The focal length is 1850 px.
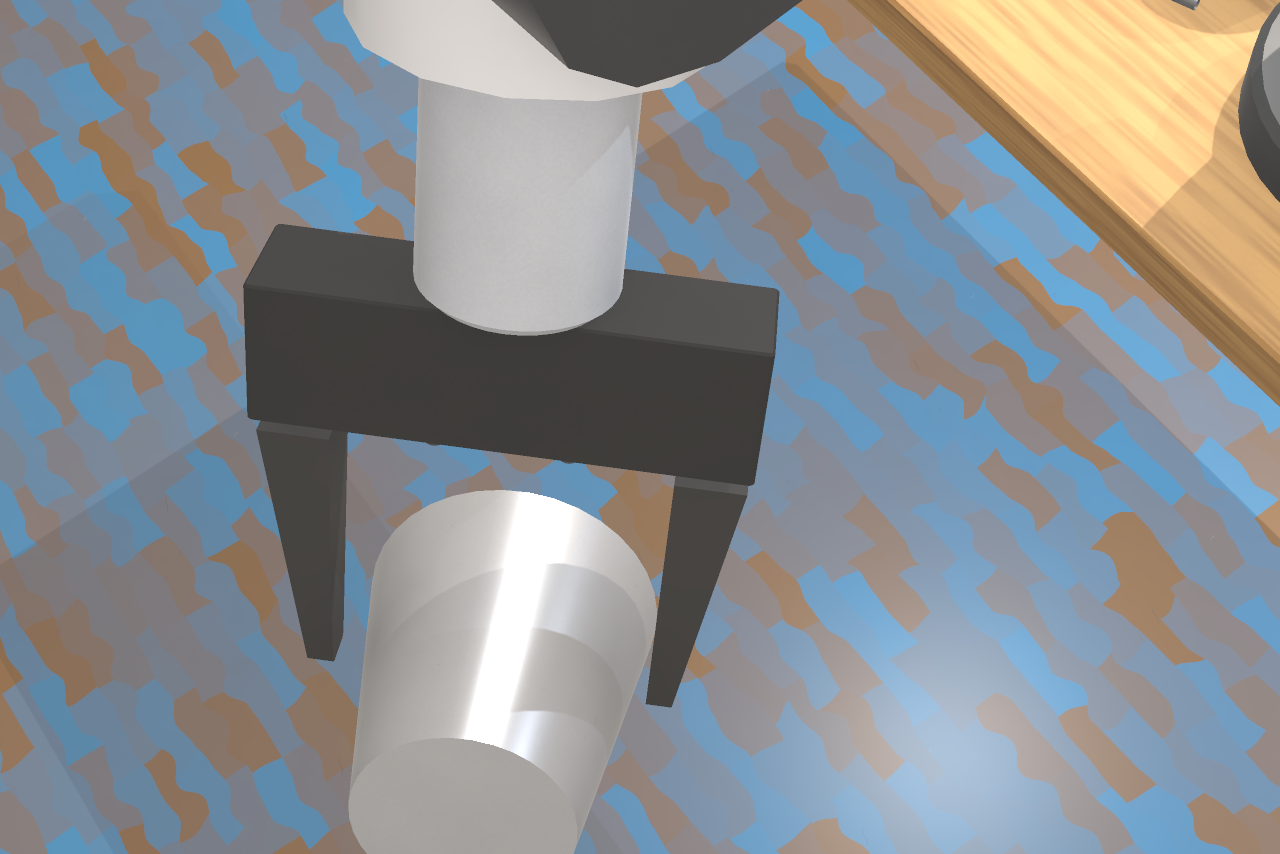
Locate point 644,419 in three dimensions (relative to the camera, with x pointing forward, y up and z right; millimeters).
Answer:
(449, 2, 1)

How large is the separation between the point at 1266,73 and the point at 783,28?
1221mm

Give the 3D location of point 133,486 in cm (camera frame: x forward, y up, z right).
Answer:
(177.7, -5.7, -48.7)

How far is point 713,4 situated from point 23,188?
172.9cm

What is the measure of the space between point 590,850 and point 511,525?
3.574 feet

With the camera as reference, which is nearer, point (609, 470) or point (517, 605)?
point (517, 605)

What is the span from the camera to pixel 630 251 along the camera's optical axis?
1851 mm

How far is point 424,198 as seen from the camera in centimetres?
42.3

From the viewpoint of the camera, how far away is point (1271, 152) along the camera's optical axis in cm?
77.5

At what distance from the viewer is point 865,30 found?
1.96 meters

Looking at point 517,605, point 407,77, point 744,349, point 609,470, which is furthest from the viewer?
point 407,77

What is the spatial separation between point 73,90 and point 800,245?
821 mm

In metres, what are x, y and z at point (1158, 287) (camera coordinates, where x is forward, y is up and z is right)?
(0.806, 0.061, 0.226)

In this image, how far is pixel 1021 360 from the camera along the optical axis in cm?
175.2

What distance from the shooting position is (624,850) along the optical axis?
5.138 feet

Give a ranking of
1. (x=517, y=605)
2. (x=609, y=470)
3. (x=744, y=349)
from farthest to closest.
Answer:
(x=609, y=470), (x=517, y=605), (x=744, y=349)

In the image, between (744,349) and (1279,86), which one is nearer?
(744,349)

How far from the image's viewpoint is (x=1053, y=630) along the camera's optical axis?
5.323 feet

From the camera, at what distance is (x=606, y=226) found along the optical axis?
422 millimetres

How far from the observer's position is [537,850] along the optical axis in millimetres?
495

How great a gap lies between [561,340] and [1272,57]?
1.544 ft

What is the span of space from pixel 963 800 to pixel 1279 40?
2.978 feet
